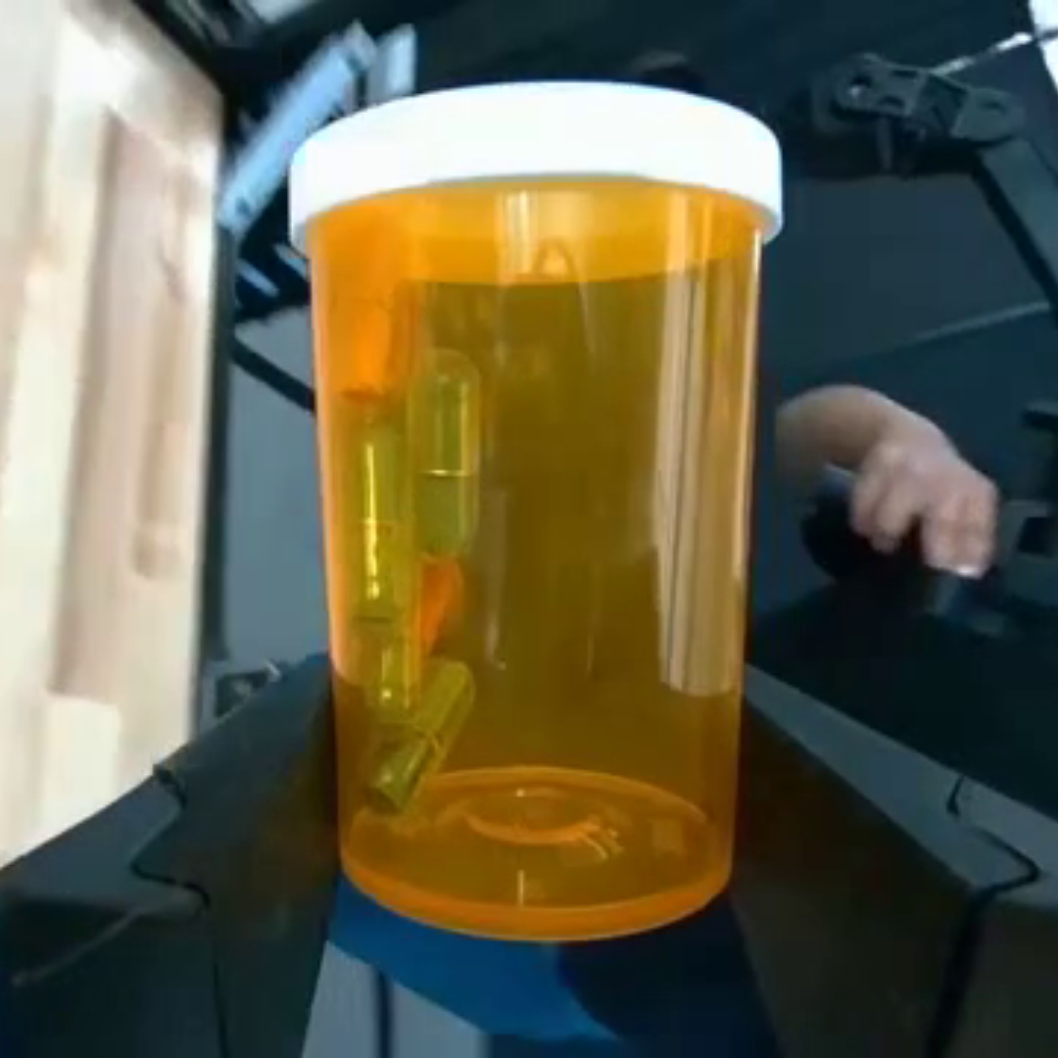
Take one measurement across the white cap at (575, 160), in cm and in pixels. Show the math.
Actual span ≈ 4.4 cm
Endpoints: (291, 164), (779, 158)
Span in pixels = √((779 - 291)² + (164 - 158)²) = 488 px
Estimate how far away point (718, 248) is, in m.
0.084
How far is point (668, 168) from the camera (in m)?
0.079
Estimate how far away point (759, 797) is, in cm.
8.7
